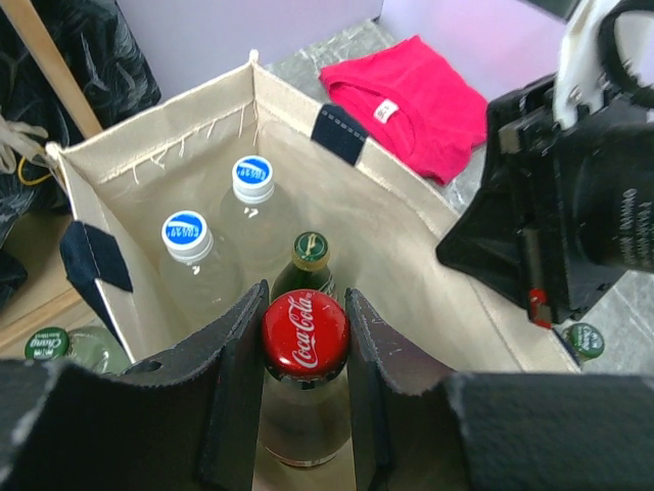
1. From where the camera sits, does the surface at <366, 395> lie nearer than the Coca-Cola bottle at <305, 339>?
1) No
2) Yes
2
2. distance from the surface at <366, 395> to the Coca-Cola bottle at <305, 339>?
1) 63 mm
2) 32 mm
1
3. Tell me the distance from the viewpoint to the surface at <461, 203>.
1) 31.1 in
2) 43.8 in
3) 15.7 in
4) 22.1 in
4
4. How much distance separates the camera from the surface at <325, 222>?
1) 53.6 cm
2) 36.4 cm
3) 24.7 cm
2
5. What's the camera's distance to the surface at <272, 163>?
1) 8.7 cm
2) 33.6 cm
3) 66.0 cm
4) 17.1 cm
2
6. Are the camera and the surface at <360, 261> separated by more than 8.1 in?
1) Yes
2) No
1
